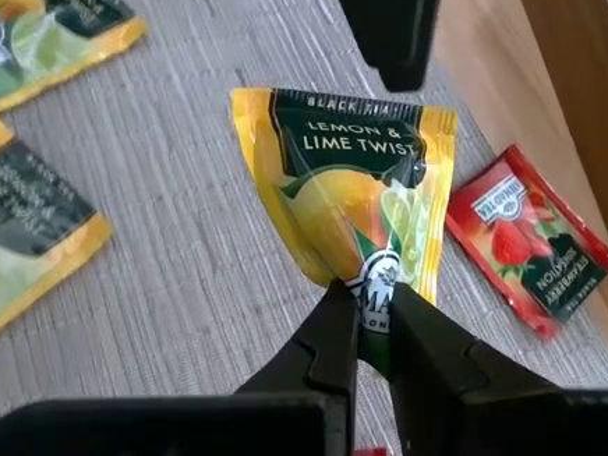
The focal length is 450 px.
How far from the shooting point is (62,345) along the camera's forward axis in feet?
0.49

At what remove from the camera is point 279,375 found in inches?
2.47

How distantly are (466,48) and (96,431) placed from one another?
0.882 feet

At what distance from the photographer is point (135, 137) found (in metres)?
0.18

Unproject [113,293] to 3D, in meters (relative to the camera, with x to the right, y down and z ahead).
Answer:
(-0.065, 0.022, 0.158)

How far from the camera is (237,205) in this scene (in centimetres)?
18.1

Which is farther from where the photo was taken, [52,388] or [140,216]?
[140,216]

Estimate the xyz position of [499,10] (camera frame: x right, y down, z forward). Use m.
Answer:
(0.122, -0.136, 0.271)

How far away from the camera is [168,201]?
0.17m

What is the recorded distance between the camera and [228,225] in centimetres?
17.7

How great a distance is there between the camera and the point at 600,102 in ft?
0.73

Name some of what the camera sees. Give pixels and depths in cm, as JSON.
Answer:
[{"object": "yellow lemon-and-lime sachet", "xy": [346, 200], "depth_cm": 9.9}]

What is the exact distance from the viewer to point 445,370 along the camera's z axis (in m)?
0.06

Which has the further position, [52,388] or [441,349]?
[52,388]

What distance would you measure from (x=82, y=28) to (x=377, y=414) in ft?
0.64

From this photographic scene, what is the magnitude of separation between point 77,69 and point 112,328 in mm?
108

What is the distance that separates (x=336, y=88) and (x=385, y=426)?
15.0cm

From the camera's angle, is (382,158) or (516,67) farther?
(516,67)
